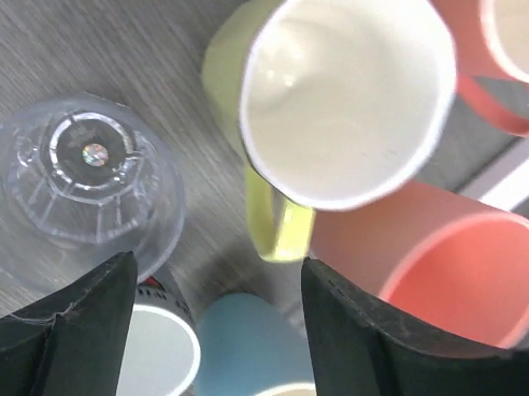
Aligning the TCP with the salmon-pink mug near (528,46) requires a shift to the right.
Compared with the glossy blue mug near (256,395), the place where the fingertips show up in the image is higher.
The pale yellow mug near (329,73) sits 11.8 cm from the gripper's fingertips.
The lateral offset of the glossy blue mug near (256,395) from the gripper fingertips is 1.9 cm right.
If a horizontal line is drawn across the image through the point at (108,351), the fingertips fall above it.
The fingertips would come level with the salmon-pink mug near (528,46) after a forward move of 9.0 cm.
